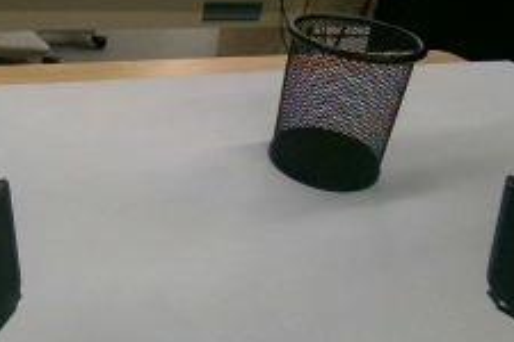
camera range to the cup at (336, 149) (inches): 12.8
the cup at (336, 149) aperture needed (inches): 3.0
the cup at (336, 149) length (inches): 4.8
